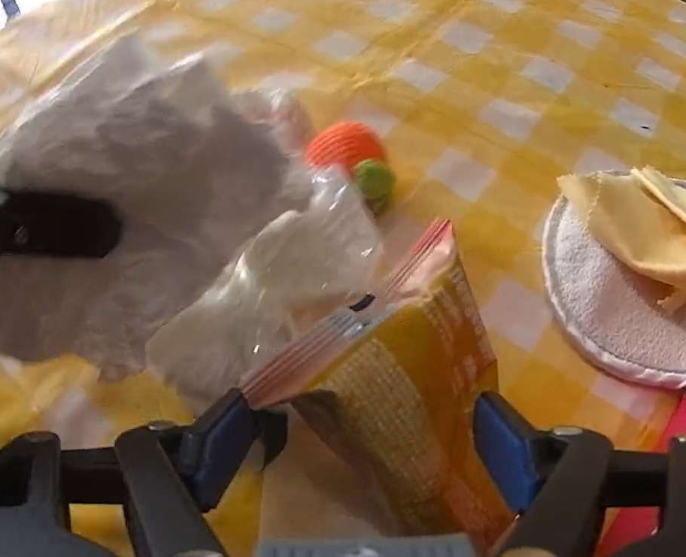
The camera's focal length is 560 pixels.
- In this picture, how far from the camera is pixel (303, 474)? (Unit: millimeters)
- 219 millimeters
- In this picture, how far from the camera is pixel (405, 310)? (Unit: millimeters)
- 148 millimeters
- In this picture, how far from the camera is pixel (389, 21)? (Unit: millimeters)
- 370 millimeters
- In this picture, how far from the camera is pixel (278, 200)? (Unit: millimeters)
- 159 millimeters
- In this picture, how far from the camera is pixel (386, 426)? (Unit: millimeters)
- 138 millimeters
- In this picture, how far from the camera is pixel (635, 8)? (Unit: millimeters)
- 375 millimeters
